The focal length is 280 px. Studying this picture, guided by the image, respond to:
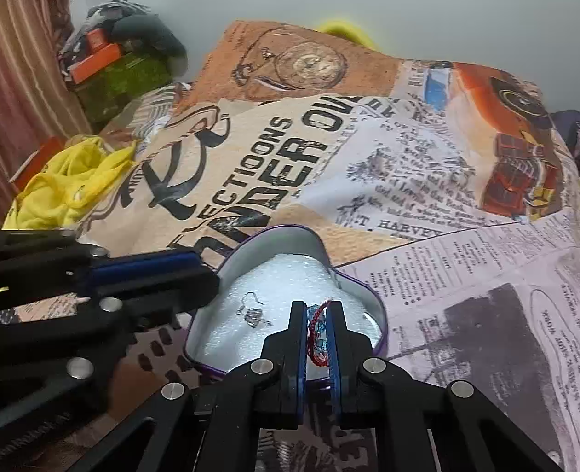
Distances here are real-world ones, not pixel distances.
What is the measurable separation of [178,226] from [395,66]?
0.585m

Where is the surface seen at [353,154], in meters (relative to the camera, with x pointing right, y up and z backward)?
(0.055, 0.071, -0.237)

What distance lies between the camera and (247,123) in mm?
282

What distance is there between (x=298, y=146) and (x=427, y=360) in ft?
0.677

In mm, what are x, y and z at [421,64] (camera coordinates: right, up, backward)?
(310, 420, -544)

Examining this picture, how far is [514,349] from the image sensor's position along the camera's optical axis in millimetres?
115

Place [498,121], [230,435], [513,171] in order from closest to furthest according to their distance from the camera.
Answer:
[230,435] < [513,171] < [498,121]

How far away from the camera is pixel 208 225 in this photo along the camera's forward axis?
0.679ft

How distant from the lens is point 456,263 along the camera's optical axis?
0.165 metres

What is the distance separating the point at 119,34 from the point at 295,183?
154.3 centimetres

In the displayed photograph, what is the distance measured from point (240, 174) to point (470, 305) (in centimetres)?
21.1

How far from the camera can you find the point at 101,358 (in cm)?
6.2

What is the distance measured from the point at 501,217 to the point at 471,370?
148mm

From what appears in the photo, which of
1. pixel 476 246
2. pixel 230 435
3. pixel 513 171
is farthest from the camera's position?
pixel 513 171

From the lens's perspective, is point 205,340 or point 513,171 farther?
point 513,171

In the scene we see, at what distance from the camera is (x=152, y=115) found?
0.854 meters

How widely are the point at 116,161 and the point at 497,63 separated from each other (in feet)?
4.728

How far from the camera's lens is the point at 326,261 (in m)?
0.157

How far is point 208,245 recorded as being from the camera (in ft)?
0.662

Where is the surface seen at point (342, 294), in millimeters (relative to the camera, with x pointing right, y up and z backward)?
(27, -30, -145)

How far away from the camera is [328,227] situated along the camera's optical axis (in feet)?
0.680

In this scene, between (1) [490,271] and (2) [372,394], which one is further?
(1) [490,271]

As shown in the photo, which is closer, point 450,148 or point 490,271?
point 490,271
